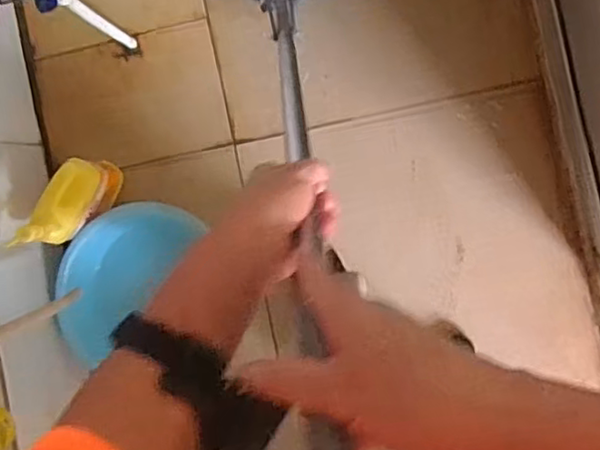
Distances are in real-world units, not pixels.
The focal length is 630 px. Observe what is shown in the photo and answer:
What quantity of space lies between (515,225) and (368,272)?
0.277m

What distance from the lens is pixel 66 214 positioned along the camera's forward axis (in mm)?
1040

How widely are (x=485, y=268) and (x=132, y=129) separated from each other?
73.0 centimetres

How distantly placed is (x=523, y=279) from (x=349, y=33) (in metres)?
0.540

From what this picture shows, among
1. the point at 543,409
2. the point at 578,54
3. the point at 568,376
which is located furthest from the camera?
the point at 568,376

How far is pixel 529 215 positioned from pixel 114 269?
0.763m

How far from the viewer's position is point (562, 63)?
1.091m

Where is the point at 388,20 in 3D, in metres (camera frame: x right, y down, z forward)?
(0.154, -0.370, 1.113)

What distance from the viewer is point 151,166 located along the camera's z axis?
1.208 meters

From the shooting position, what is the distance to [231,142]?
3.972 feet

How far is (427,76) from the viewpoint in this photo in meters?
1.138

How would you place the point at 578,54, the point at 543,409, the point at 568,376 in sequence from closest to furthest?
the point at 543,409
the point at 578,54
the point at 568,376

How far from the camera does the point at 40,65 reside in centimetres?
120.6

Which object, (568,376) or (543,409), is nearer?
(543,409)

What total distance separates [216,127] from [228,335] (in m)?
0.894

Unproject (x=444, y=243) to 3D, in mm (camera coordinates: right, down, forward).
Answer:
(261, 28, 1198)

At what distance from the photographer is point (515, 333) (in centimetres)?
118.8

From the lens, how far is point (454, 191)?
1.175m

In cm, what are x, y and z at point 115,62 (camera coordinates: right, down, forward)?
(-37.3, -33.0, 122.2)

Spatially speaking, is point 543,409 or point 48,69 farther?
point 48,69

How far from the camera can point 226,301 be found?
1.237ft

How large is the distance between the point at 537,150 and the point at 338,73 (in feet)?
1.293

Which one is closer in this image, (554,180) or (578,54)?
(578,54)
